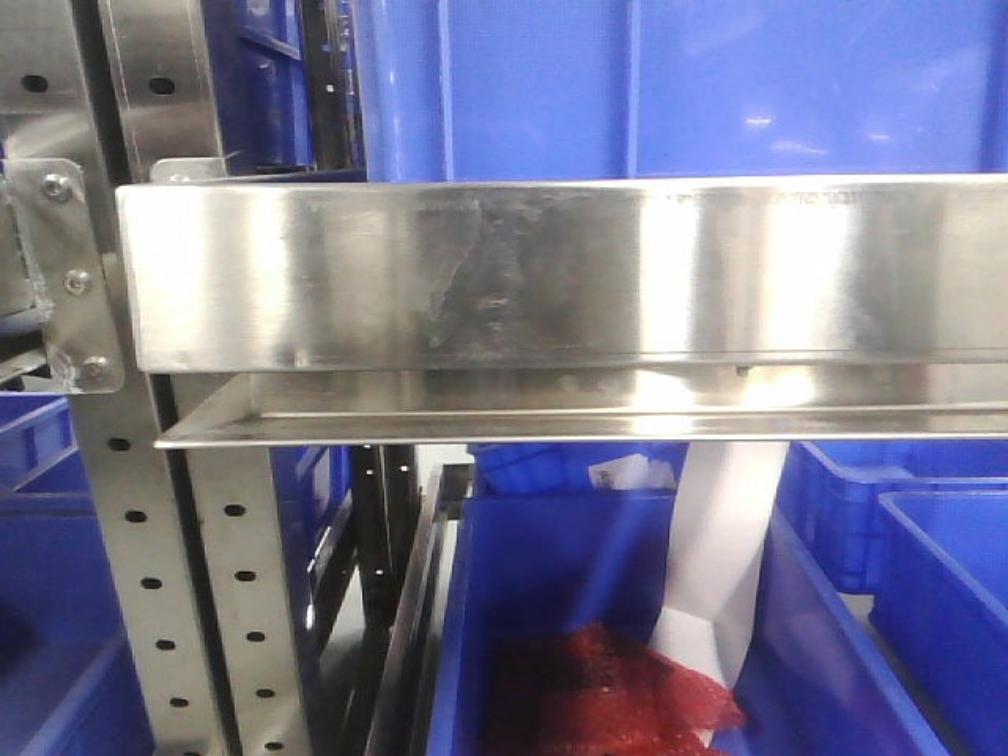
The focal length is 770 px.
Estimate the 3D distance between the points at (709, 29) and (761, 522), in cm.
66.3
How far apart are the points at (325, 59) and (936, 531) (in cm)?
96.7
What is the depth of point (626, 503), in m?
0.898
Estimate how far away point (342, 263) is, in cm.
28.4
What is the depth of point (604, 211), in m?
0.279
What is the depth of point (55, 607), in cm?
93.6
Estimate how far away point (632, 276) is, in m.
0.285
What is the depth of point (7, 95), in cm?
38.0
